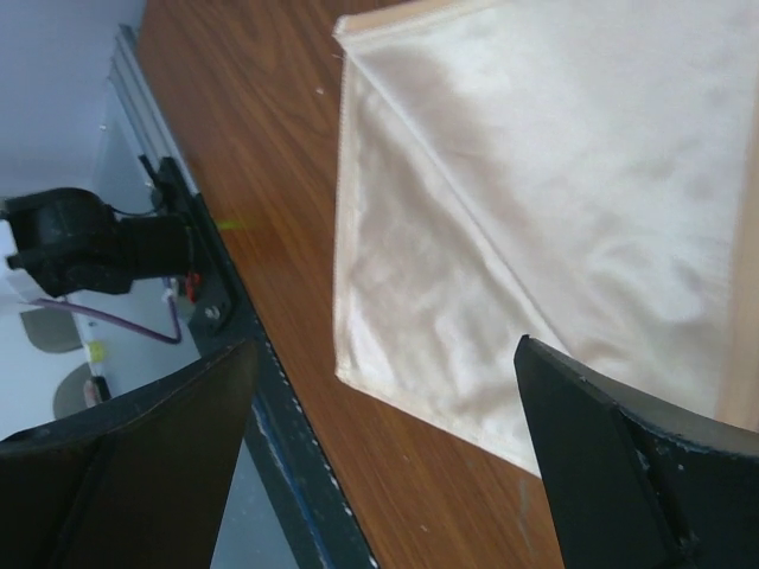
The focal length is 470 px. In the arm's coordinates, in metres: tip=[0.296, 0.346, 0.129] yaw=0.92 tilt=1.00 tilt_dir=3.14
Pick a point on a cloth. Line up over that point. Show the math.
Cloth: at (543, 151)
Spot straight below the gripper: (543, 304)
Gap right in the image: about -0.002 m
Gap up in the image: about 0.074 m
Image right, in the arm's axes = (cos(yaw), sin(yaw)) = (cos(0.92), sin(0.92)) = (0.606, 0.796)
Image up, in the arm's axes = (-sin(yaw), cos(yaw)) = (-0.796, 0.606)
Move = gap right * image right + gap up * image up = -0.002 * (0.606, 0.796) + 0.074 * (-0.796, 0.606) = (-0.060, 0.043) m
Target = tip + move = (0.296, 0.346) + (-0.060, 0.043) = (0.236, 0.389) m
Length of the move = sqrt((-0.060)^2 + 0.043^2) = 0.074 m
Already lined up (within 0.02 m)? 0.074 >= 0.02, so no
